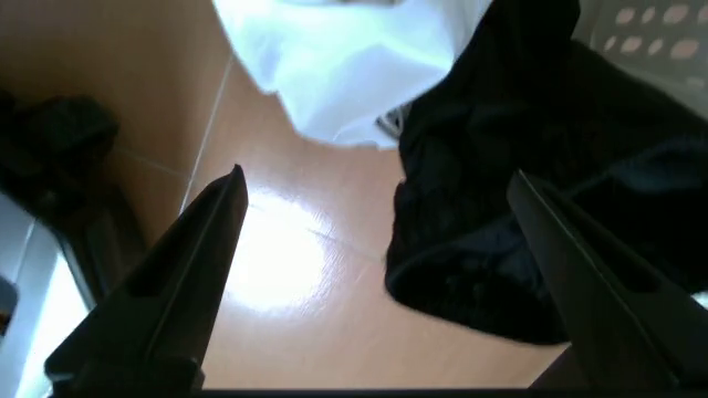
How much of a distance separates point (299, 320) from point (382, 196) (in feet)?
1.042

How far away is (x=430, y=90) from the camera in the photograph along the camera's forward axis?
239 millimetres

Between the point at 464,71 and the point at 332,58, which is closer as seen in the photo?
the point at 332,58

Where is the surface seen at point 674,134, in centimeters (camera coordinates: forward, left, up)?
(18.6, -16.7, 3.4)

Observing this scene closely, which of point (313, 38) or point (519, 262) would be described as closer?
point (313, 38)

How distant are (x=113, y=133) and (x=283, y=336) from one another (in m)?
0.492

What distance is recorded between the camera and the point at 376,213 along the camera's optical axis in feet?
2.072

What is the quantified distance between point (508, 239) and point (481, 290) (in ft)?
0.229

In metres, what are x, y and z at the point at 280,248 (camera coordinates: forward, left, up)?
(0.666, 0.134, -0.089)

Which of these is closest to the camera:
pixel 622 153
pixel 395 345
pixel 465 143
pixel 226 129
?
pixel 622 153

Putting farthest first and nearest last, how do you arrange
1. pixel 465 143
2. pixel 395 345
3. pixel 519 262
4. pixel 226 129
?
pixel 395 345 → pixel 226 129 → pixel 519 262 → pixel 465 143

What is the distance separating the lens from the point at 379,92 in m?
0.214

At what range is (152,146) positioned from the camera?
596mm

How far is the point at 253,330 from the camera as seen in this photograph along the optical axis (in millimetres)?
746

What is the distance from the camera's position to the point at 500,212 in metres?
0.207

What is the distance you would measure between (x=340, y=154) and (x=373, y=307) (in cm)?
32.2

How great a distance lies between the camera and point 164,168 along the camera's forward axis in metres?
0.611

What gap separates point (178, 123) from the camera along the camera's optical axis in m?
0.579

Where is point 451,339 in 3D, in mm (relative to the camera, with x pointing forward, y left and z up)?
(745, -205, -290)

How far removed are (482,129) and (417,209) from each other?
0.216 ft

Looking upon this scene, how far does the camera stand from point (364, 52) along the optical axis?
0.202 metres

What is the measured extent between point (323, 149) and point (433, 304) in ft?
1.134

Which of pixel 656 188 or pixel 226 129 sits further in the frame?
pixel 226 129
